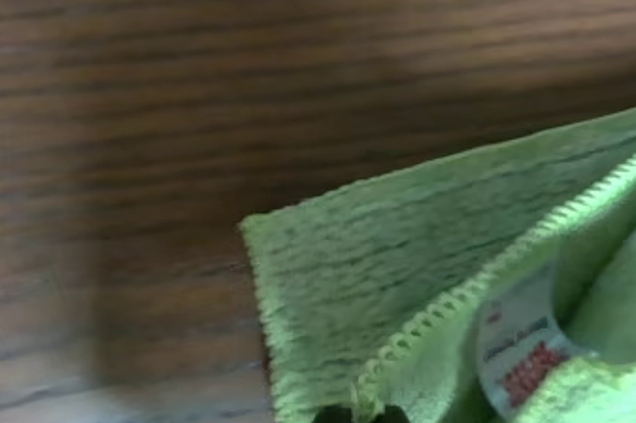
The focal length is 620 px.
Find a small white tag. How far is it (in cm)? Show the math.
Position in the image: (525, 346)
Edge pixels: (478, 358), (558, 330)
Apparent span = sqrt((558 - 478)^2 + (358 - 330)^2) = 85 px
Actual span: about 1.8 cm
Depth = focal length * actual span / apparent span = 620 * 1.8 / 85 = 13.1 cm
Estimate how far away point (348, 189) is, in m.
0.14
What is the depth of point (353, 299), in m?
0.14
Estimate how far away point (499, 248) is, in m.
0.15
